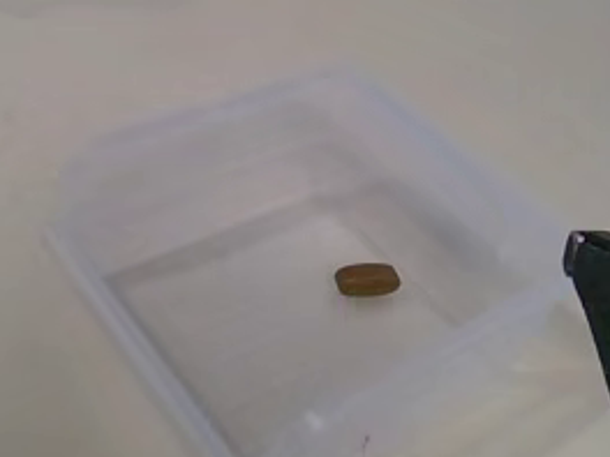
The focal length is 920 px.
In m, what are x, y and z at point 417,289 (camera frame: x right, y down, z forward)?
(0.035, 0.019, 0.303)

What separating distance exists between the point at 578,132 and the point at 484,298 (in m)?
0.113

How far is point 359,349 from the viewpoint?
11.03 inches

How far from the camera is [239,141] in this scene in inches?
13.40

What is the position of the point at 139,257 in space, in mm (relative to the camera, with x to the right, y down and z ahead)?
(-53, 9, 290)

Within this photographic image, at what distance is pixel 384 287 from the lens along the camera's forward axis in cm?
29.7

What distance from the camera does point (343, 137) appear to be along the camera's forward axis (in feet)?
1.153

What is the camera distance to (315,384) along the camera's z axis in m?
0.268

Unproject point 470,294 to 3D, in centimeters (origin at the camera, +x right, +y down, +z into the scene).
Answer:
(5.2, 2.1, 30.7)

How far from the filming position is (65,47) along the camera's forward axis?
1.202 ft

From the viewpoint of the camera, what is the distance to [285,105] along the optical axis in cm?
36.0

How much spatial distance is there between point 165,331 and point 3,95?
5.06 inches

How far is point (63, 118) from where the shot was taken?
0.333 m

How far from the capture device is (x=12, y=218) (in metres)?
0.292
